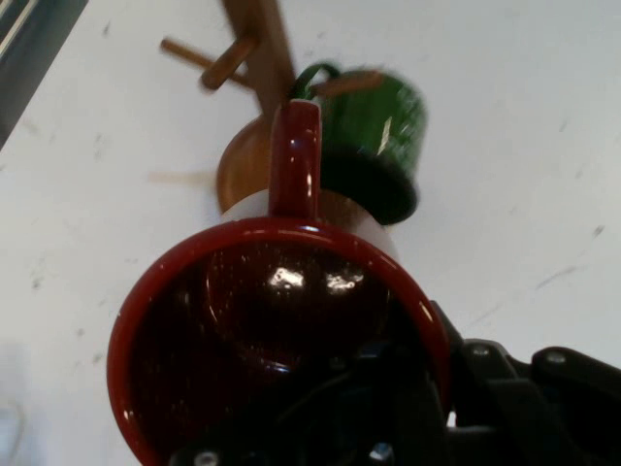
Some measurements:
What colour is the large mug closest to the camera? The large mug closest to the camera is dark red.
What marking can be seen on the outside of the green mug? Pale speckles
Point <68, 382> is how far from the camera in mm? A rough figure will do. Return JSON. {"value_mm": 455}
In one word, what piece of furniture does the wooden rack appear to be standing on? Table
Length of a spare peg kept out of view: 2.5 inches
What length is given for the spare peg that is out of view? 2.5 inches
